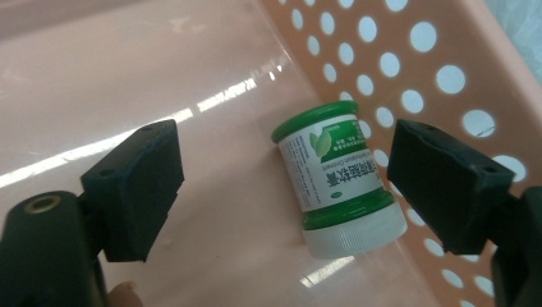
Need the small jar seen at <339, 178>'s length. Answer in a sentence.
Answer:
Judging from the image, the small jar seen at <339, 178> is about 5.5 centimetres long.
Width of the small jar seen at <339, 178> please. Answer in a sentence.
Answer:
A grasp on the small jar seen at <339, 178> requires a jaw opening of about 3.2 centimetres.
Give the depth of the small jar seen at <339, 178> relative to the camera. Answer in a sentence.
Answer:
Relative to the camera, the small jar seen at <339, 178> sits at a depth of 10.2 centimetres.
